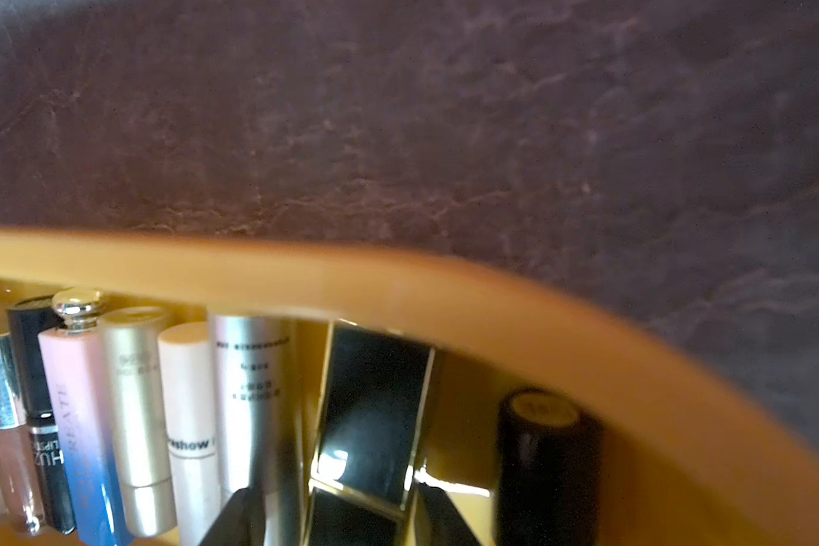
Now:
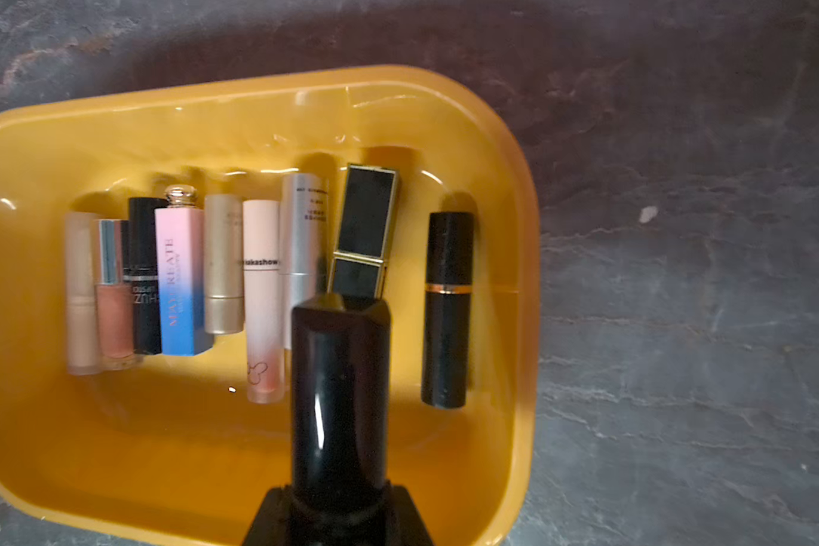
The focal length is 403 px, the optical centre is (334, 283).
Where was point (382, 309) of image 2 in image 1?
moved
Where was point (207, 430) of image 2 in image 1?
out of view
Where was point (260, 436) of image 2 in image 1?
out of view
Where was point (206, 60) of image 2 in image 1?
[56, 29]
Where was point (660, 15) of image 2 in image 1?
out of view
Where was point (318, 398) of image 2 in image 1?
moved
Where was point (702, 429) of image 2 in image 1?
out of view
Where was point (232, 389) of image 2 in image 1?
out of view
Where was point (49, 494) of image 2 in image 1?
out of view
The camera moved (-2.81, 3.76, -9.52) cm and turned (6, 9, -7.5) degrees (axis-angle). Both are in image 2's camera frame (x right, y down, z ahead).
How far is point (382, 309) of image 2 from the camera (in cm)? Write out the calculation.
Match in image 1: it moved, so can't triangulate
Depth by eye ≈ 7.8 cm
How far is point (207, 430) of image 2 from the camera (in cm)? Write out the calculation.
Match in image 1: out of view, so can't triangulate
Depth by eye ≈ 22.5 cm
